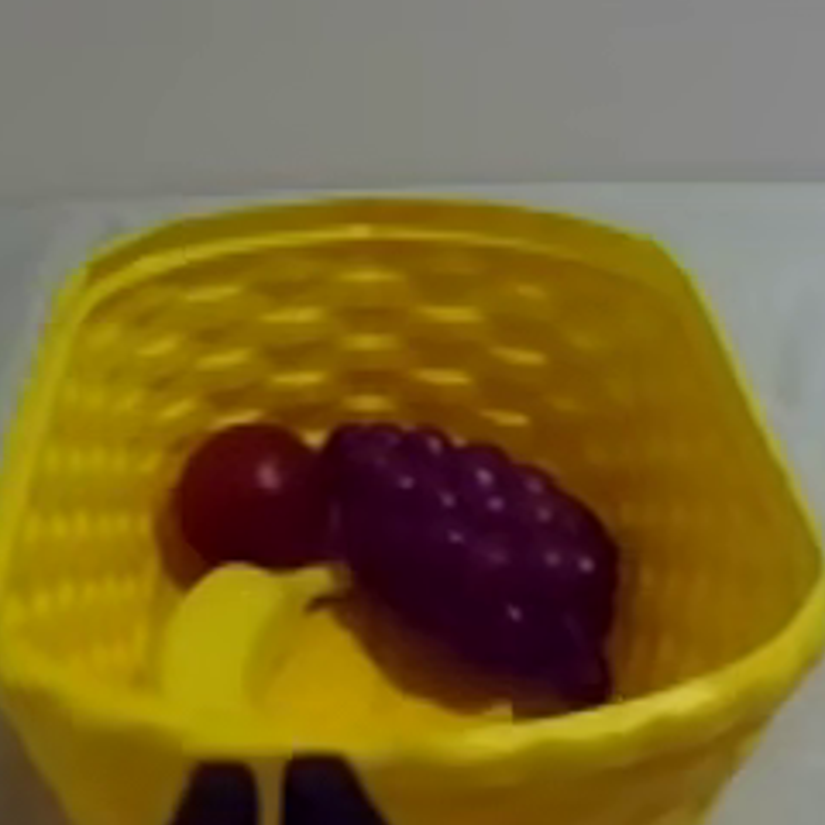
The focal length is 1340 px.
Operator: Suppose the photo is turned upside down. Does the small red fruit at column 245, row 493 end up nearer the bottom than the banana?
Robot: yes
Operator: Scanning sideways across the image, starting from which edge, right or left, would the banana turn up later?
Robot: right
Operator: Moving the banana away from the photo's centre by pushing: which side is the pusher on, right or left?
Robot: right
